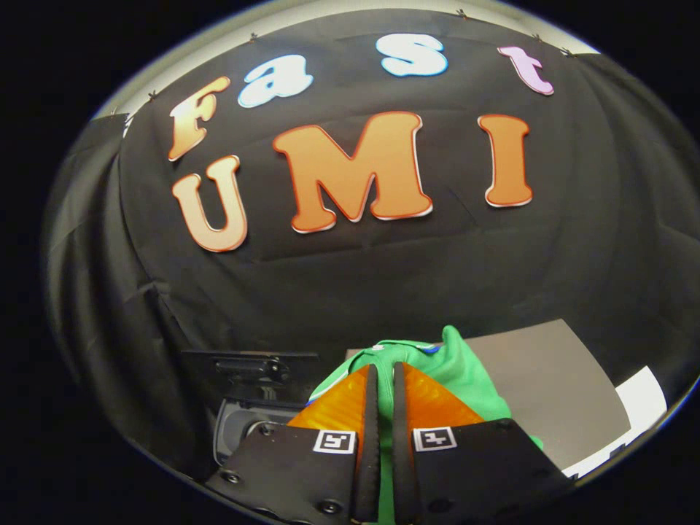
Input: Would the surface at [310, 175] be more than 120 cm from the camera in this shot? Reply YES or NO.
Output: NO
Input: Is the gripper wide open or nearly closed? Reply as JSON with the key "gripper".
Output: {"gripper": "nearly closed"}
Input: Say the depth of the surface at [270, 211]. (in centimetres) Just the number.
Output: 61.6
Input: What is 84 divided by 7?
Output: 84 divided by 7 is 12.
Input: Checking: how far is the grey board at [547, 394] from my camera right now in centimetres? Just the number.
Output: 25.8
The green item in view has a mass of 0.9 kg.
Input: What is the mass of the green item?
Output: 0.9 kg
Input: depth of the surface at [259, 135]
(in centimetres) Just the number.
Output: 52.5
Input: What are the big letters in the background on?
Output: The big letters are on a black cloth hanging behind the gripper.
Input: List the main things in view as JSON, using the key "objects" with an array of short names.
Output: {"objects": ["colored letters", "black cloth backdrop", "green cloth", "grey-brown panel", "gripper with orange fingers", "black-and-white square markers"]}
